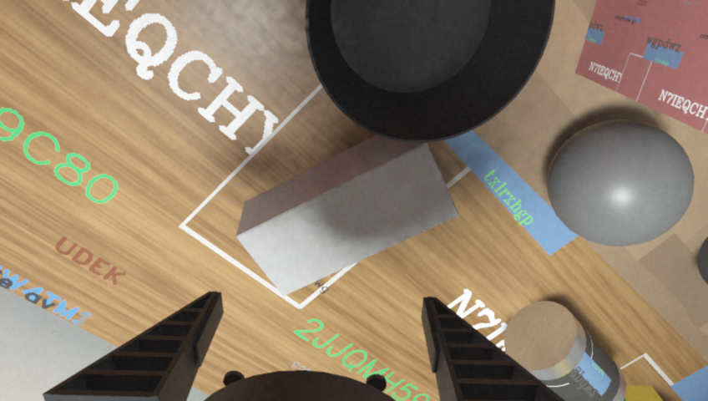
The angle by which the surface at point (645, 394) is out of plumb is 0°.
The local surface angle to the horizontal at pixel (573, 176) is 76°.
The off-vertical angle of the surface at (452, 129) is 5°.
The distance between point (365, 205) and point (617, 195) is 5.2 inches.
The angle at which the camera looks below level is 60°.
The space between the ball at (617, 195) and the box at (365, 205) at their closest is 2.2 inches.
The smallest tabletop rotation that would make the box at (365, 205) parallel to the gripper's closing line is 28°.
